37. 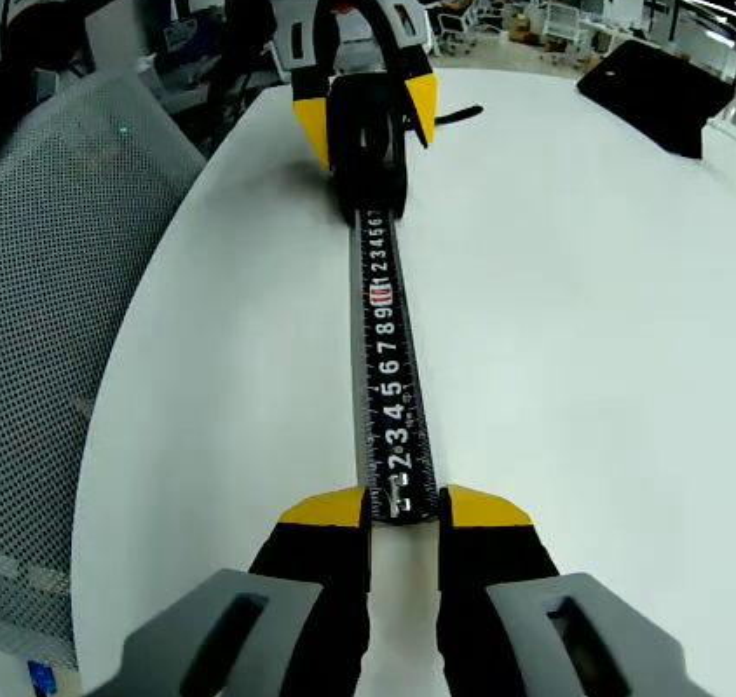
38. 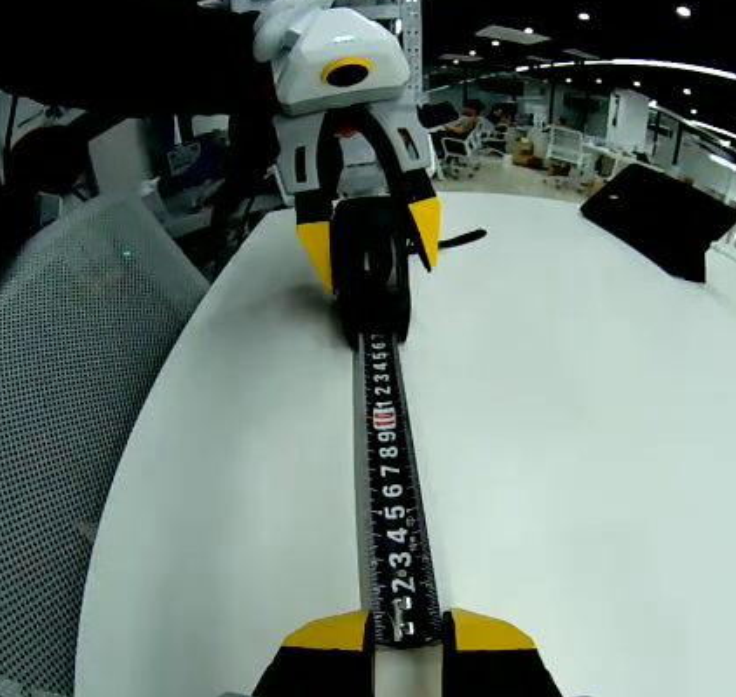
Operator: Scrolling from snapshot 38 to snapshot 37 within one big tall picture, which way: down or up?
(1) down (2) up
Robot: 1
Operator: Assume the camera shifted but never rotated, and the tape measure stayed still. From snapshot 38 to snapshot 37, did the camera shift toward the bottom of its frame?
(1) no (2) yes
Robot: 2
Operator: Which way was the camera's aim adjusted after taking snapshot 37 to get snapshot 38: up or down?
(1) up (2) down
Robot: 1
